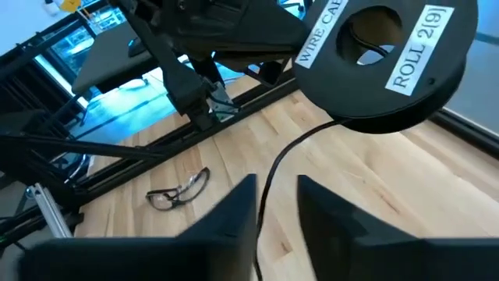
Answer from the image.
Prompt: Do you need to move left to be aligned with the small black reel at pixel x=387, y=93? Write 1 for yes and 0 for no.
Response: 0

